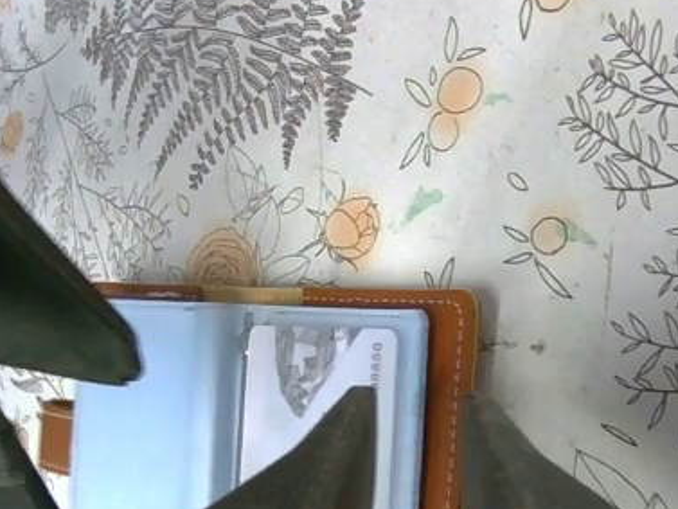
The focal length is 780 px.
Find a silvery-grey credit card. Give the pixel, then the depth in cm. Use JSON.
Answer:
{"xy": [321, 371], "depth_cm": 18.8}

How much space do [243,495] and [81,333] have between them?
0.09 metres

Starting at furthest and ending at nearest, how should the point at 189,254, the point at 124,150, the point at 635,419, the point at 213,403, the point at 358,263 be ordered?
the point at 124,150 > the point at 189,254 > the point at 213,403 > the point at 358,263 > the point at 635,419

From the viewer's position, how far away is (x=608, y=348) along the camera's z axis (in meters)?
0.14

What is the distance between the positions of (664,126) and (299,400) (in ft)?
0.34

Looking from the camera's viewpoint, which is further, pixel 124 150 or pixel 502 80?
pixel 124 150

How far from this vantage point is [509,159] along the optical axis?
0.549 feet

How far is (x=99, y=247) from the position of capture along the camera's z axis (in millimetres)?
291

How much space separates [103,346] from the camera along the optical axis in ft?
0.55

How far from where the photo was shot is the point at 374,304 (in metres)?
0.18

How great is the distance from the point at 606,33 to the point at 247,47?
0.390 ft

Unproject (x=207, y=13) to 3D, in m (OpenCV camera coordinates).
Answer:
(-0.041, -0.076, 0.258)

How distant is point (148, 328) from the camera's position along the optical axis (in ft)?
0.78

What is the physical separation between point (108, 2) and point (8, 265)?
0.17 m

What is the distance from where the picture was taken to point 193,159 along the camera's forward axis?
25.4 centimetres

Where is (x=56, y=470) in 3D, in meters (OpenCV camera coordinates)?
(-0.095, 0.074, 0.270)

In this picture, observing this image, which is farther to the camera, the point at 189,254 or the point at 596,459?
the point at 189,254

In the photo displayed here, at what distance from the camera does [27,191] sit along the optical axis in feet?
1.11
